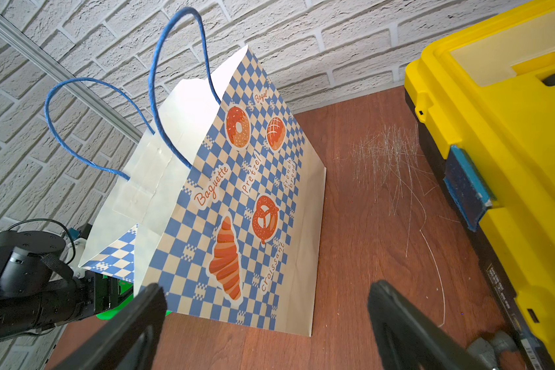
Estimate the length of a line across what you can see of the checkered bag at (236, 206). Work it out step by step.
Real size ≈ 27.8 cm
Edge pixels: (221, 320), (257, 61)
Size in the image = √((257 − 221)² + (320 − 61)²) = 261 px
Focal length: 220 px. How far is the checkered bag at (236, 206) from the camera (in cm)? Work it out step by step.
Distance from the camera = focal length × real size ÷ size in the image = 220 × 27.8 ÷ 261 = 23.4 cm
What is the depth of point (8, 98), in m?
0.616
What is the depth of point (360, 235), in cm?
36.5
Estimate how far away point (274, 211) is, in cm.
28.6
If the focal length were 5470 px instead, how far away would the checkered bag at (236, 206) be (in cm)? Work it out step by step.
Distance from the camera = focal length × real size ÷ size in the image = 5470 × 27.8 ÷ 261 = 582.6 cm
